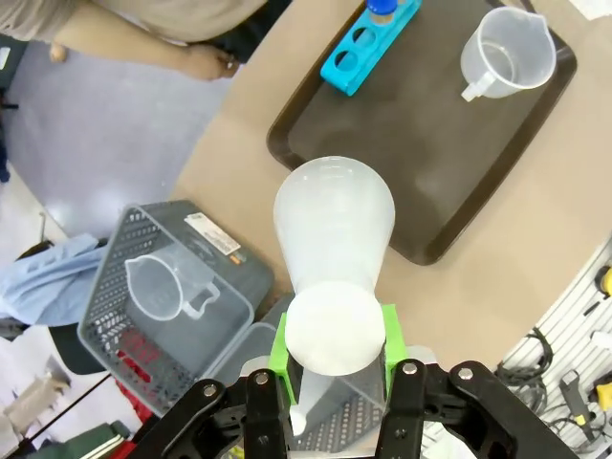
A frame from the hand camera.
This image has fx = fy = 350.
* **point-to-point distance the flask at (333, 224)–point (55, 360):** 2.972 metres
* **point (439, 188) vs the flask at (333, 224) depth delta:** 0.275 metres
* **distance from camera to point (142, 250):** 0.530 metres
* **estimated depth of point (55, 360):** 2.106 metres
